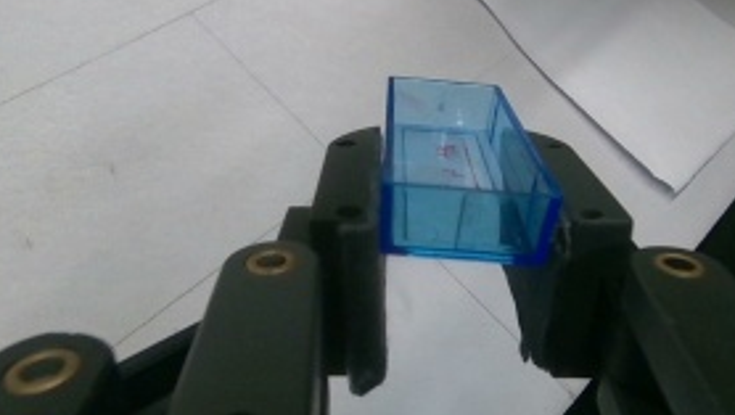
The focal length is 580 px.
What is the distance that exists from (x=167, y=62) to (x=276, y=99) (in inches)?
1.63

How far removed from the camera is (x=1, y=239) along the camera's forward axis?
0.177m

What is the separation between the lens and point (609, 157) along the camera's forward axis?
225 mm

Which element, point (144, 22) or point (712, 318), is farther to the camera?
point (144, 22)

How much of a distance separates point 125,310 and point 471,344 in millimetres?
106

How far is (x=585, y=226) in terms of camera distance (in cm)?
8.5

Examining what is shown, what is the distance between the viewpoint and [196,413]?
5.6cm

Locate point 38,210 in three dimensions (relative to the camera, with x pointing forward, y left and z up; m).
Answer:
(0.183, 0.101, -0.001)

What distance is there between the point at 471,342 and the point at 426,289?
23mm

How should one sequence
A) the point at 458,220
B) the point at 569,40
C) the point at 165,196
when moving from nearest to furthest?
the point at 458,220, the point at 165,196, the point at 569,40

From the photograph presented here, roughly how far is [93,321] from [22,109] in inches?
3.15

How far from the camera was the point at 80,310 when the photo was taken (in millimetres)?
171

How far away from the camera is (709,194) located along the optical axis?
0.735 feet

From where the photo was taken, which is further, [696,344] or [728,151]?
[728,151]

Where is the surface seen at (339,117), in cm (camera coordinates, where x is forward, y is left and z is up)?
(21.6, 1.0, 3.3)

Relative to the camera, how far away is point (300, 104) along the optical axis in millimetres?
216

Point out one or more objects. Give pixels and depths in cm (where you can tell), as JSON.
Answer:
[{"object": "sheet", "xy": [617, 27], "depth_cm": 26.0}, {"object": "cap", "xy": [458, 173]}]

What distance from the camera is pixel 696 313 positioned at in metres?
0.067
